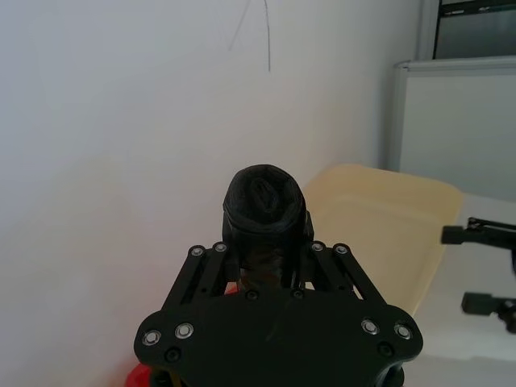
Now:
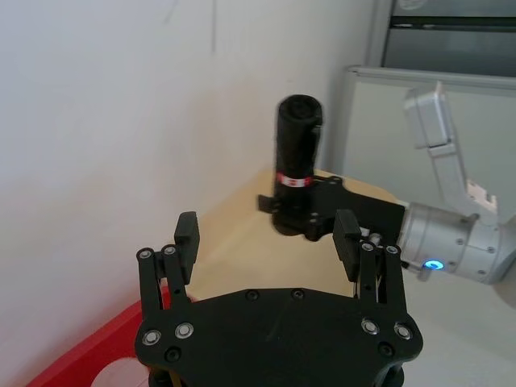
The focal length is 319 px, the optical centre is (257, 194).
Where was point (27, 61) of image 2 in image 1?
[130, 102]
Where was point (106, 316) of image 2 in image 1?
hidden
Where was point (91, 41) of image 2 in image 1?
[174, 78]
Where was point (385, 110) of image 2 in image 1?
[441, 102]
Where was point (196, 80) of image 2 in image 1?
[256, 97]
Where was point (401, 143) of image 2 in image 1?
[462, 135]
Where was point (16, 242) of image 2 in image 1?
[125, 248]
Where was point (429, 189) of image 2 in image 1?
[497, 179]
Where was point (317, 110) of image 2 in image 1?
moved
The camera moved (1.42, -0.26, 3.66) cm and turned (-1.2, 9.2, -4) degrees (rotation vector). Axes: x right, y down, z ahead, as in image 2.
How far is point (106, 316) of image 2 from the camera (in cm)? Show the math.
Match in image 1: hidden, so can't triangulate
Depth by eye ≈ 38.9 cm
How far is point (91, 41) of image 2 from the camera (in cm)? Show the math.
Match in image 1: (174, 78)
Lens distortion: small
Without the rotation = (174, 78) rotated by (1.2, -9.2, 4) degrees = (125, 56)
Parallax in x = 125 − 91 = 34 px
Pixels from centre = 125 − 257 = -132 px
Depth = (focal length × move right − pixels from centre × move ahead) ÷ parallax = (319 × 1.42 − (-132) × 3.66) ÷ 34 = (452.98 − (-483.12)) ÷ 34 = 936.1 ÷ 34 = 27.5 cm
